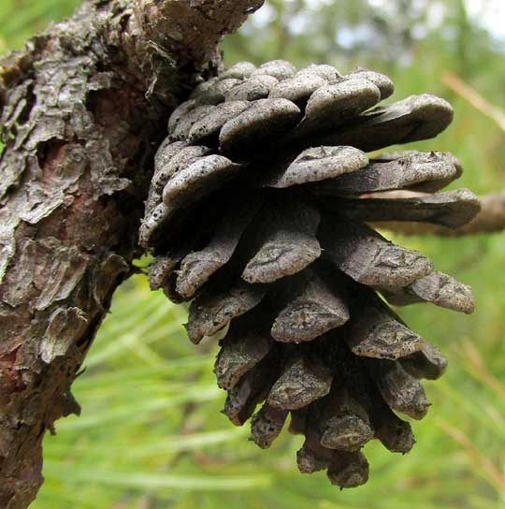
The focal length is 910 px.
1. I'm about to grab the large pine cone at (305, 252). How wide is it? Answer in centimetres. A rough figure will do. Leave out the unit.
4
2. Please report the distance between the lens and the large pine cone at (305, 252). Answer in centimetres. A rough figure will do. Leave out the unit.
11
